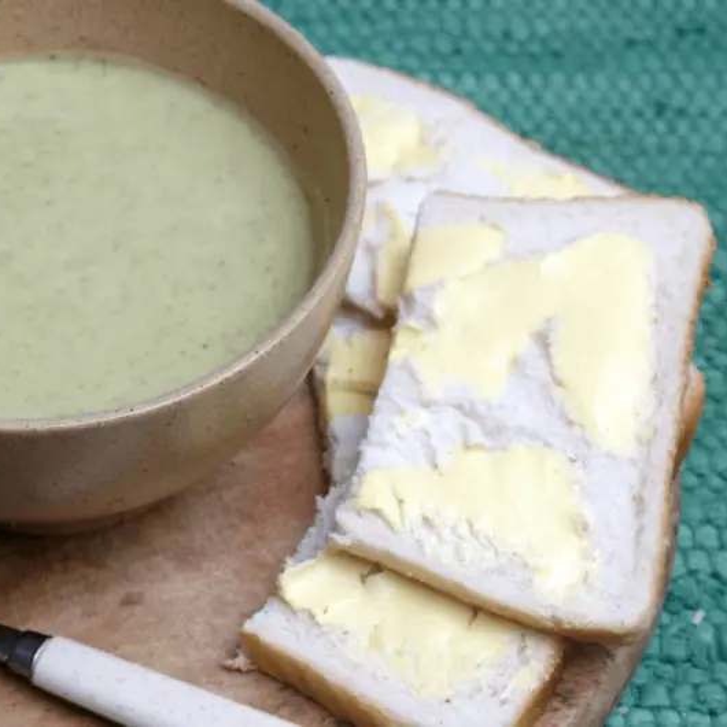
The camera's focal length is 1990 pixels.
the buttered bread slice at pixel (534, 408) camera depth: 18.7 inches.
breadth of the buttered bread slice at pixel (534, 408): 2.8 inches.
